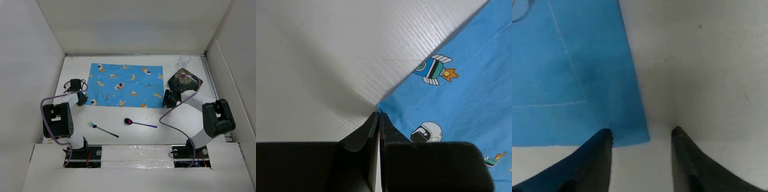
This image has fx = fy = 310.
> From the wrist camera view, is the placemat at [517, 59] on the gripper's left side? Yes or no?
yes
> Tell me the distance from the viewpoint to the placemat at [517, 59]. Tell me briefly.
Roughly 0.145m.
